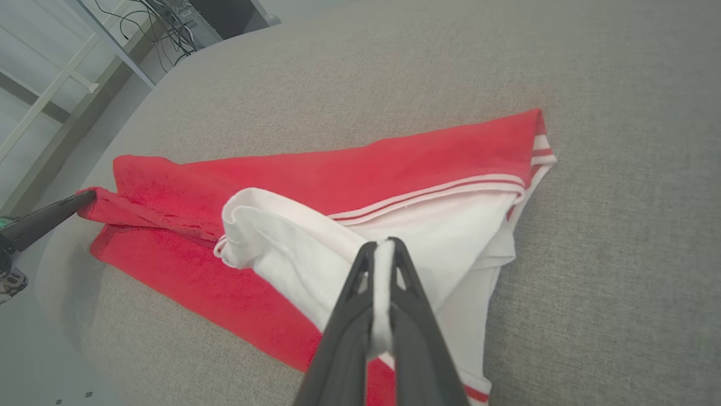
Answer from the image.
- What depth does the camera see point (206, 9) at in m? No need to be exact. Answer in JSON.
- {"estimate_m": 1.09}
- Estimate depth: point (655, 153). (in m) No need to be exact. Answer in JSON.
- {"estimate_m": 0.15}
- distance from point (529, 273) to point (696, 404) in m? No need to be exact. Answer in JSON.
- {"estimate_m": 0.07}
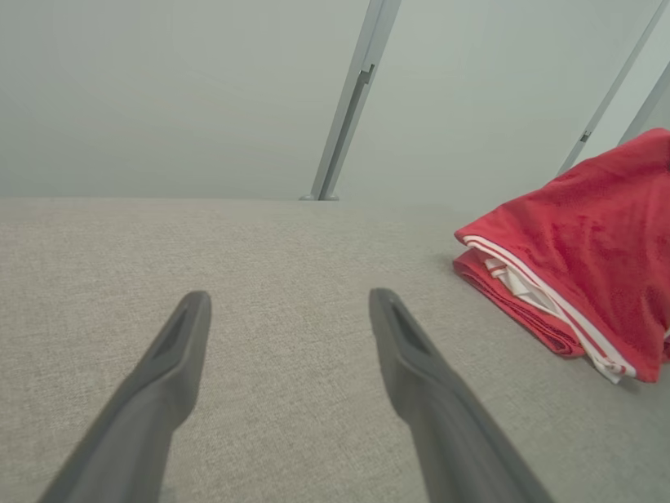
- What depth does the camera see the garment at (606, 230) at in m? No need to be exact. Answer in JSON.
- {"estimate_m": 0.35}
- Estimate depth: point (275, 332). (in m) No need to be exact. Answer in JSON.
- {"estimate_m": 0.23}
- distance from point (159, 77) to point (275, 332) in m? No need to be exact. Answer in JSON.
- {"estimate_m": 0.47}
